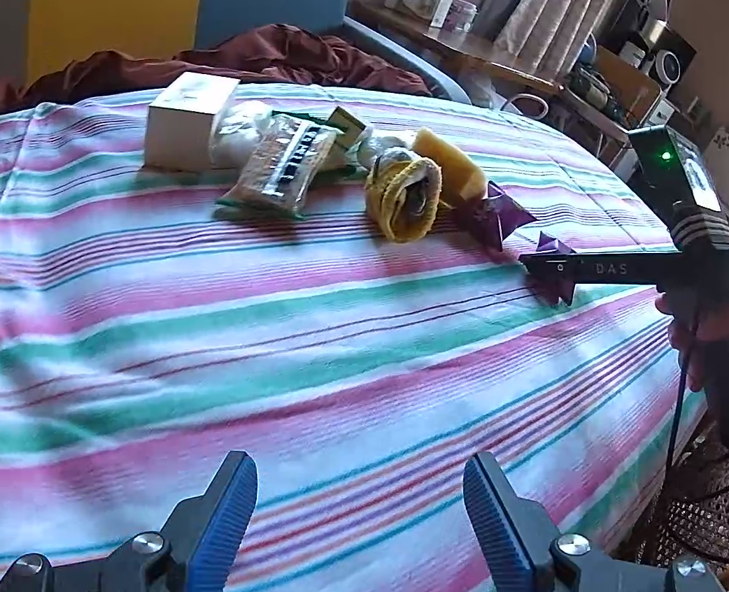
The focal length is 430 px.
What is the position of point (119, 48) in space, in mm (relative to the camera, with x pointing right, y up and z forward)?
(-503, 537, 685)

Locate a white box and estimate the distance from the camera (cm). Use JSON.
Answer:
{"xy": [187, 126], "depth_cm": 27.0}

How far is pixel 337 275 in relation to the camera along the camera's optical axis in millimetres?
261

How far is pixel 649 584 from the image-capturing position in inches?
2.25

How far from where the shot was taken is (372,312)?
24.7 cm

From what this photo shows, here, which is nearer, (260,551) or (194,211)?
(260,551)

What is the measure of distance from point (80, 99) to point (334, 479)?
0.460 m

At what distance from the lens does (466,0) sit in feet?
4.446

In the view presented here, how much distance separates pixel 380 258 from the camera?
0.936ft

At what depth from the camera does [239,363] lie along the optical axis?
193 millimetres

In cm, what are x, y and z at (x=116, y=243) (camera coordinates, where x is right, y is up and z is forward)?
(-14.6, 3.4, 22.3)

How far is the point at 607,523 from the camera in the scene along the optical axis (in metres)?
0.192

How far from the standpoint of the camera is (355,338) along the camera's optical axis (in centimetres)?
22.7

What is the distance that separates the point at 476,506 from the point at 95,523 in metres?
0.137

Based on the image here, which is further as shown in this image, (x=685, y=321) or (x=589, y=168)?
(x=589, y=168)

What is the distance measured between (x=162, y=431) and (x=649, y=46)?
2.742 metres

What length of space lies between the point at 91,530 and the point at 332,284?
18.3cm

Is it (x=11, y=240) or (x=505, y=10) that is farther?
(x=505, y=10)
